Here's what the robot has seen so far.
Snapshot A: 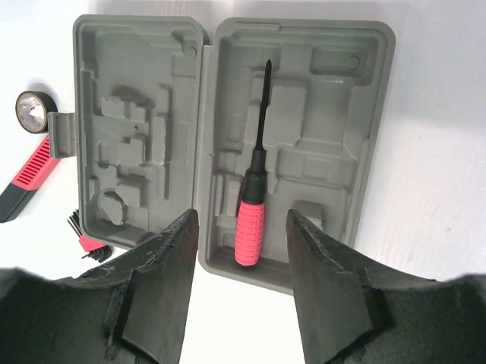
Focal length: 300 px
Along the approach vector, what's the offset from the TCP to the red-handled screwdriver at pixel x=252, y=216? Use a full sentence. Depth-wise, along the approach, the red-handled screwdriver at pixel x=252, y=216 lies in front of the fingers by 43 mm.
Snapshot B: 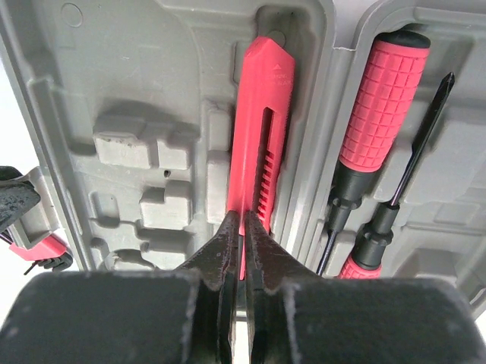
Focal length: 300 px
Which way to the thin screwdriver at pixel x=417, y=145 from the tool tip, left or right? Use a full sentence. To reach the thin screwdriver at pixel x=417, y=145, the hand has to go right.
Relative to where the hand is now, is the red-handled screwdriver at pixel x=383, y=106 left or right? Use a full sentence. From the hand's current position, the red-handled screwdriver at pixel x=383, y=106 is to the right.
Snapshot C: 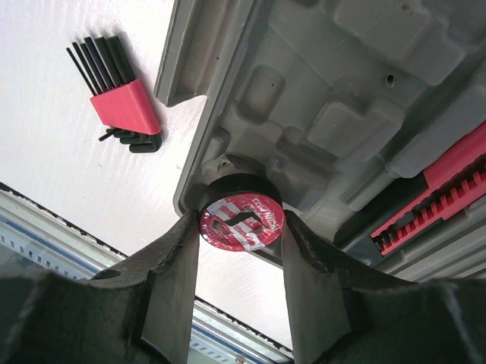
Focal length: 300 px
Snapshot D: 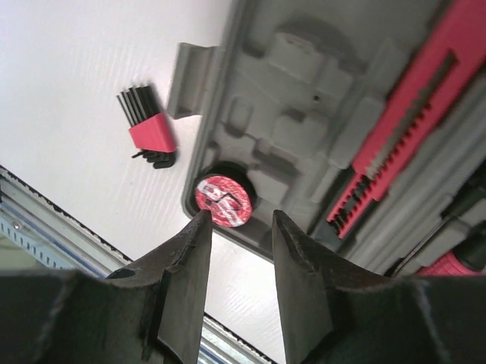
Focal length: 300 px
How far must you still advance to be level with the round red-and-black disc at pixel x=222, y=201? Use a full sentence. Moving straight along its axis, the tool tip reaches the level of the round red-and-black disc at pixel x=222, y=201 after 34 mm.
